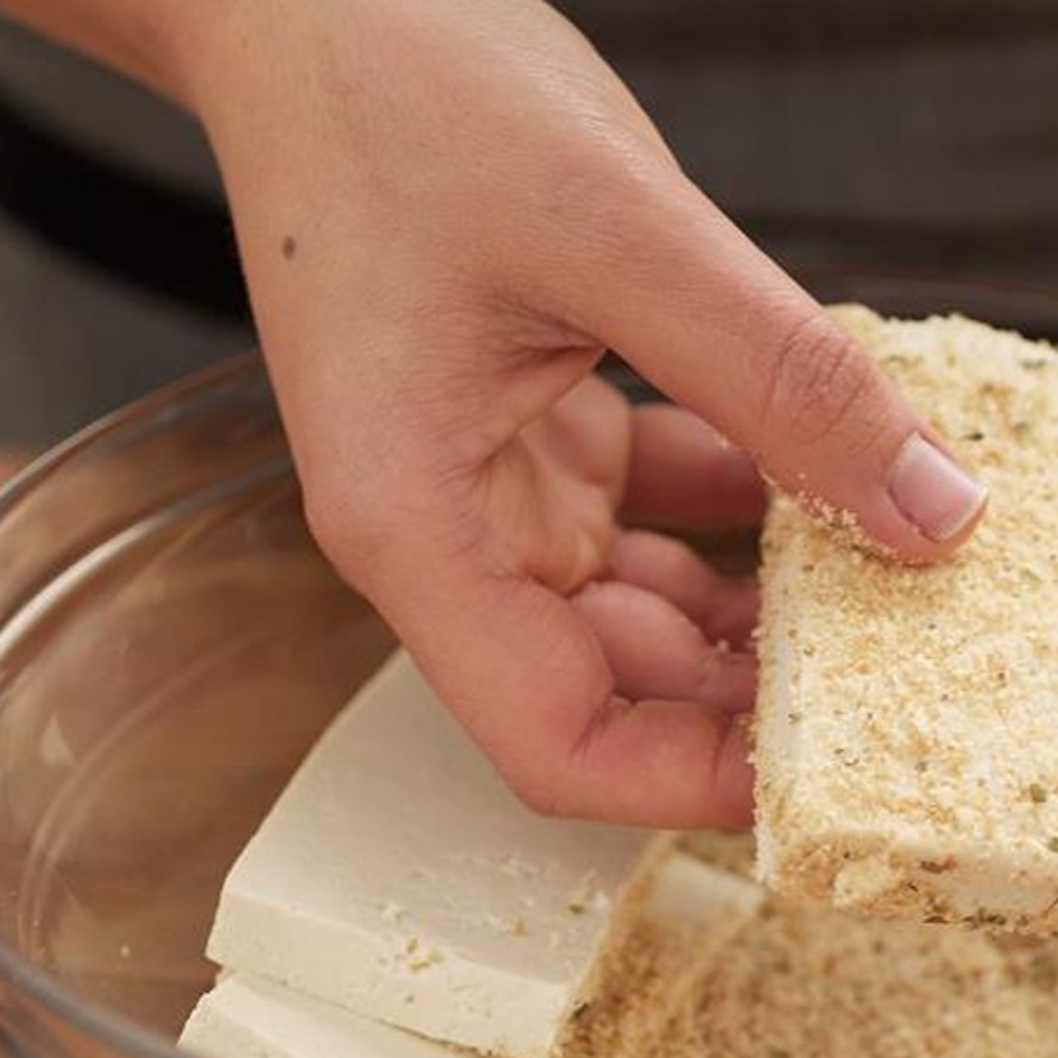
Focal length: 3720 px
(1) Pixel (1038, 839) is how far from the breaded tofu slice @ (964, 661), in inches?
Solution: 1.4in
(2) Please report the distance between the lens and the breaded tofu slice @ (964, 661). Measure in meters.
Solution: 0.546m
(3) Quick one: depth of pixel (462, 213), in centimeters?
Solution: 53.9cm
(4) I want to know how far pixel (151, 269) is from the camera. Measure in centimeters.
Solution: 76.0cm
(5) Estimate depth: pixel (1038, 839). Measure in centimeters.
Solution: 52.1cm
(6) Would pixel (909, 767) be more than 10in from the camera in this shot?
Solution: yes
